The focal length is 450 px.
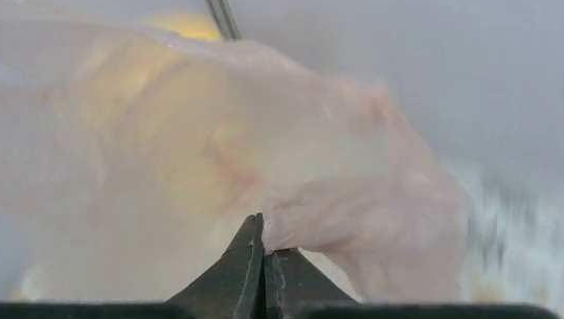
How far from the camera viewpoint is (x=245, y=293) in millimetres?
83

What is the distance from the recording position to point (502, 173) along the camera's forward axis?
67.2 centimetres

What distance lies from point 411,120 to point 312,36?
0.215 m

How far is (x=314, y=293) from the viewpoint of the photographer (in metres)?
0.084

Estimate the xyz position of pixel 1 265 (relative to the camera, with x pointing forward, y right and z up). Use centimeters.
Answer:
(75.5, -48.4, -18.2)

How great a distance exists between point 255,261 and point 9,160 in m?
0.166

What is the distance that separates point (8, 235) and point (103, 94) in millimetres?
667

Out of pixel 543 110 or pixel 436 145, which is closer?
pixel 543 110

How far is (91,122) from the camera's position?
218 mm

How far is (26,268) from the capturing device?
0.791m

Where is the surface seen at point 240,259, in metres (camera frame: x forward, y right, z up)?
(0.103, -0.010, -0.023)

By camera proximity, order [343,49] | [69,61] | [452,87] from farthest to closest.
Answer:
1. [343,49]
2. [452,87]
3. [69,61]

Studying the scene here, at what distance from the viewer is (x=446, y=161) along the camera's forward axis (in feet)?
2.357

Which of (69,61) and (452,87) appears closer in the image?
(69,61)

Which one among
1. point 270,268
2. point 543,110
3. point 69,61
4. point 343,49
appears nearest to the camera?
point 270,268

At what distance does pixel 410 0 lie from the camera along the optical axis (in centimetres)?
58.4

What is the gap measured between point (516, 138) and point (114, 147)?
560 millimetres

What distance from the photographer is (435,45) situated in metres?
0.605

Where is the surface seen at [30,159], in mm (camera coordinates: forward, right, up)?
(212, -120, 0)

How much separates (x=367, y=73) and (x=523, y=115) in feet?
0.783

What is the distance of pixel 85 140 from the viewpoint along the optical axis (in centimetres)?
21.7

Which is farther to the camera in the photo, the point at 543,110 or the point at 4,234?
the point at 4,234
